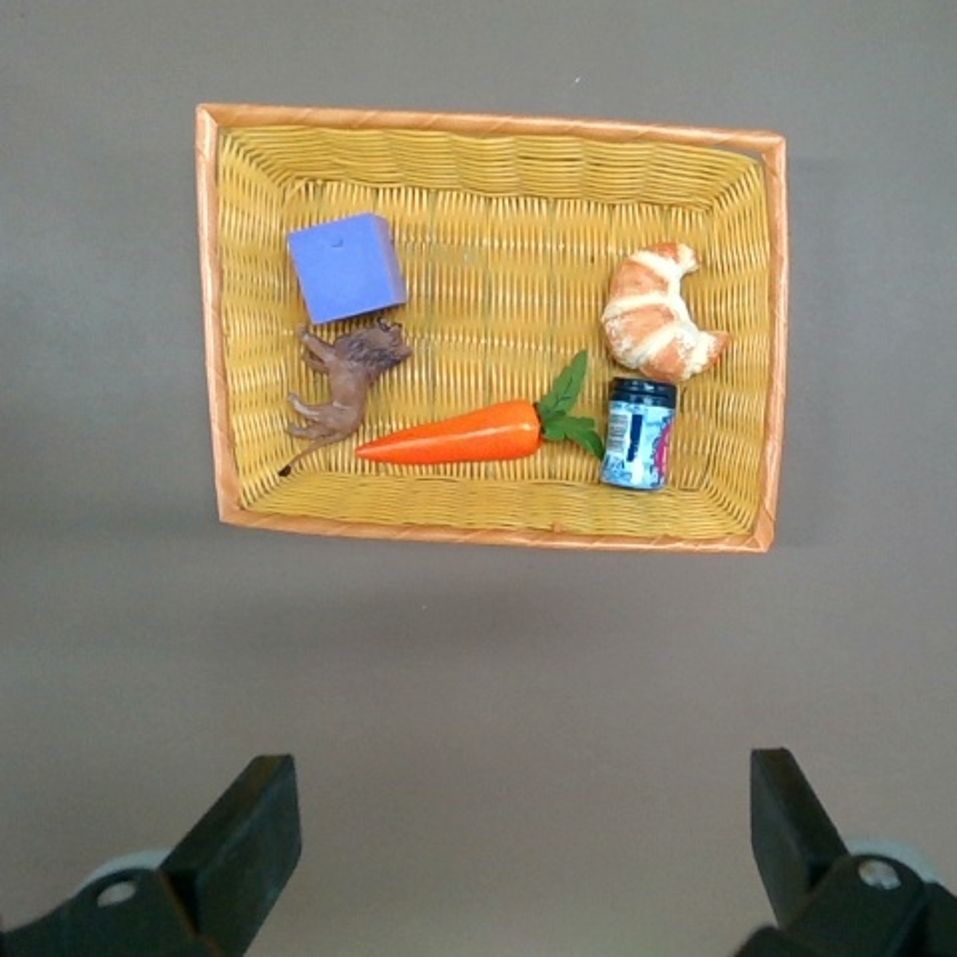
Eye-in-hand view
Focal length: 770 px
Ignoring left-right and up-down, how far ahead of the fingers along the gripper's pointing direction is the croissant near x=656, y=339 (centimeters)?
Approx. 40.1 cm
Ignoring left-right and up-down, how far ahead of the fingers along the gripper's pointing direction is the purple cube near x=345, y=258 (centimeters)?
Approx. 38.3 cm
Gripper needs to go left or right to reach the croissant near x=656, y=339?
Right
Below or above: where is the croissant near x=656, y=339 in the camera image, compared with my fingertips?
Above
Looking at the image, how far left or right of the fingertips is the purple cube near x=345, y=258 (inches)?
5.7 in to the left
